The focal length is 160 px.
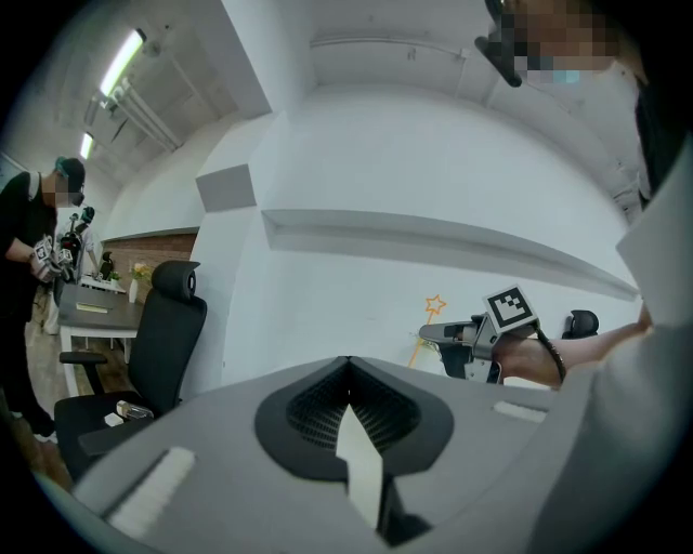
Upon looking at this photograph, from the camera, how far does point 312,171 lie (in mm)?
744

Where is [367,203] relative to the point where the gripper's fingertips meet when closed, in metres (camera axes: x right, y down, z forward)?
(0.082, -0.363, 0.553)

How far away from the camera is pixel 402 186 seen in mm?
671

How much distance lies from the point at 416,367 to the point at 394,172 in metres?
0.914

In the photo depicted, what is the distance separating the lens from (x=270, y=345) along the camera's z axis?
0.733 meters

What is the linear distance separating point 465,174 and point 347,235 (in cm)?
71.8

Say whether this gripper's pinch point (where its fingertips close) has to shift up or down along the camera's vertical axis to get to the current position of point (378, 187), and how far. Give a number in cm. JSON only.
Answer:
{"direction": "up", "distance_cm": 45.4}

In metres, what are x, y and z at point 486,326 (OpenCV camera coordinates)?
(0.194, 0.070, 0.180)

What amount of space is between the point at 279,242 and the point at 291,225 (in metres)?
0.117

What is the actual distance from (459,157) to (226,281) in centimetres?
136.6

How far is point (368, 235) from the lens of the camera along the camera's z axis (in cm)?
80.4

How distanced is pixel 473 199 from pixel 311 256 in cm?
85.7

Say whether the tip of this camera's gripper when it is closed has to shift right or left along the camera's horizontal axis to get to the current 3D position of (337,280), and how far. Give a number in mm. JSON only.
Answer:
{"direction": "left", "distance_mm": 52}

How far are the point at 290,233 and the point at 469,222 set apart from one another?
886 mm

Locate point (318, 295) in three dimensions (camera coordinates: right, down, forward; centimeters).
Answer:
(-13.1, 9.5, 76.5)

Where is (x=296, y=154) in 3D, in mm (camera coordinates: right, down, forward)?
(-292, -709, 796)

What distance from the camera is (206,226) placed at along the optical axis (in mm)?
722

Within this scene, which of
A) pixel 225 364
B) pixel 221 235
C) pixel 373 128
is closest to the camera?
pixel 225 364

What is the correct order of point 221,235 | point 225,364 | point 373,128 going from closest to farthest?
point 225,364
point 221,235
point 373,128

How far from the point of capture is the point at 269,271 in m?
0.822

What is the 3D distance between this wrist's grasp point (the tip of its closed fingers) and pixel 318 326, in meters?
0.663

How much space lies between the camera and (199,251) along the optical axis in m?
0.688

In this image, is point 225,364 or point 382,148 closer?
point 225,364

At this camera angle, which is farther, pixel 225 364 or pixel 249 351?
pixel 249 351

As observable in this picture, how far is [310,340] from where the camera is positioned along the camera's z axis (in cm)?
72.1

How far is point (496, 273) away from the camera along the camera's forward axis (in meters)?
0.687

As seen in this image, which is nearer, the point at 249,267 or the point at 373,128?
the point at 249,267
